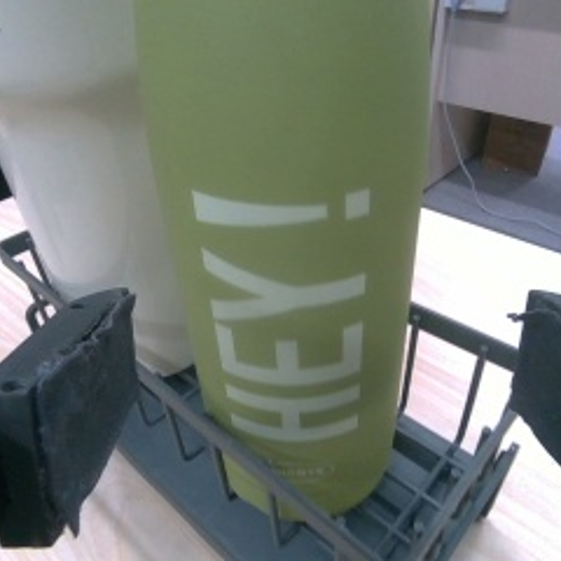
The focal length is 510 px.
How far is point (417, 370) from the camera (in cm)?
30.5
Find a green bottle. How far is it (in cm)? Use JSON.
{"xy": [286, 80], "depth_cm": 9.2}
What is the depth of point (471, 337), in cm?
18.2
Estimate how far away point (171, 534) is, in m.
0.23
